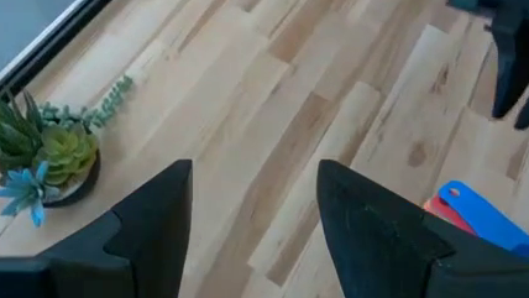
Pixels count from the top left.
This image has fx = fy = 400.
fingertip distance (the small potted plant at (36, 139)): 36.1 cm
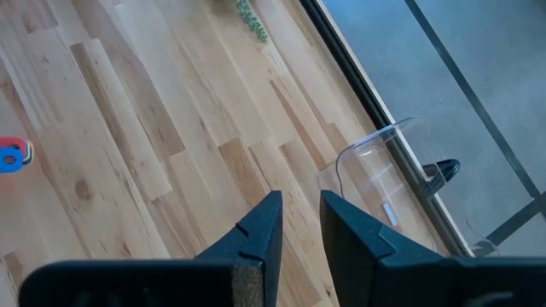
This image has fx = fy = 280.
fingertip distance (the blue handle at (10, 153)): 39.8 cm
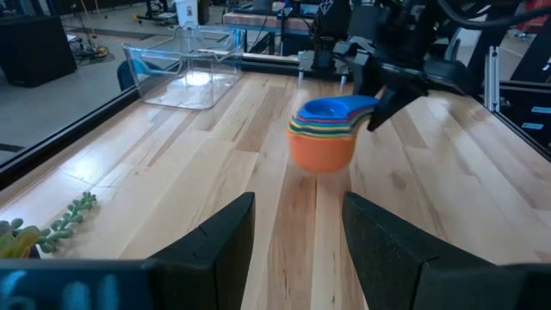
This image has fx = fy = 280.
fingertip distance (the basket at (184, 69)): 44.8 cm
